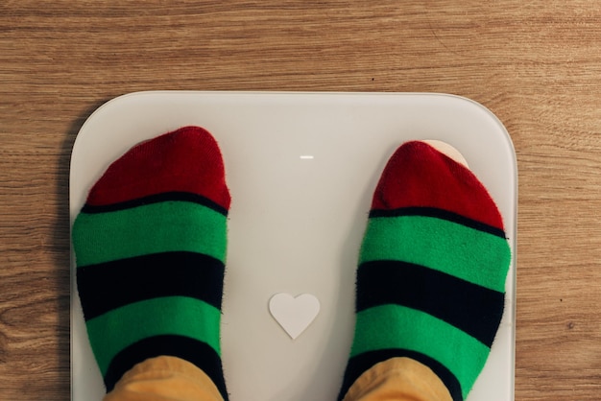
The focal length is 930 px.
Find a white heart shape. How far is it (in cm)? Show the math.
Location: (294, 312)
Edge pixels: (269, 309), (318, 313)
Size in pixels = sqrt((318 - 269)**2 + (313 - 309)**2) = 49 px
Actual size ~ 3.2 cm
Distance from the camera = focal length * actual size / size in pixels = 930 * 3.2 / 49 = 60.7 cm
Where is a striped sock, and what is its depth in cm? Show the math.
Location: (155, 255)
Edge pixels: (110, 389), (170, 132)
Size in pixels = sqrt((170 - 110)**2 + (389 - 132)**2) = 264 px
Actual size ~ 17.8 cm
Distance from the camera = focal length * actual size / size in pixels = 930 * 17.8 / 264 = 62.7 cm
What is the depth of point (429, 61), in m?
0.614
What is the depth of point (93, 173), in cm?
61.4
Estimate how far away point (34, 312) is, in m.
0.621
